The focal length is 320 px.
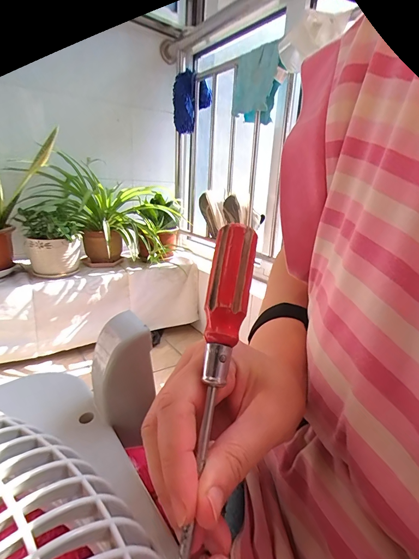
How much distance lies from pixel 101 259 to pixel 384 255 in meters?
1.148

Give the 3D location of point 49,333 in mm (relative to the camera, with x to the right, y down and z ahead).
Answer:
(-519, 174, 1037)

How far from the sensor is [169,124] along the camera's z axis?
1785mm

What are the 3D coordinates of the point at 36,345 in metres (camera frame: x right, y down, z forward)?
(-0.554, 0.212, 1.024)

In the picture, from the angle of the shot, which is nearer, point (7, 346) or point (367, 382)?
point (367, 382)

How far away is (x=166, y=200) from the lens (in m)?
1.246

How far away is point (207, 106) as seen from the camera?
4.275ft

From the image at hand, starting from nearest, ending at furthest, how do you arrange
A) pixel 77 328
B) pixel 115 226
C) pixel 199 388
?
1. pixel 199 388
2. pixel 77 328
3. pixel 115 226

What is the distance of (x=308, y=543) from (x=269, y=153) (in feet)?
3.406

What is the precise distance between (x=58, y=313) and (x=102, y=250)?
0.276 meters

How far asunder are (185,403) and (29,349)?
1050 millimetres

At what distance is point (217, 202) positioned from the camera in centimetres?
121.7

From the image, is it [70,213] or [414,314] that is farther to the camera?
[70,213]

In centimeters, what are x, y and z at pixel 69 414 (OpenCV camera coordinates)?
(-9.3, 9.0, 21.3)

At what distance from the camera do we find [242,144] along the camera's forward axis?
1.075 metres

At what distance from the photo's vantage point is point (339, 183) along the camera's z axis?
0.757 feet

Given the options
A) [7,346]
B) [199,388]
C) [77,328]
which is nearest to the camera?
[199,388]

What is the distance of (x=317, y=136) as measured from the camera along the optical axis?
240 millimetres

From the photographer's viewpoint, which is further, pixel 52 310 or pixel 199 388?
pixel 52 310

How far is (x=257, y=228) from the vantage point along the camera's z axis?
1.150 metres

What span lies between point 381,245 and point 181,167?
4.414 feet

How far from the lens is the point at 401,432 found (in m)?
0.144

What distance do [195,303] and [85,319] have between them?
418 millimetres
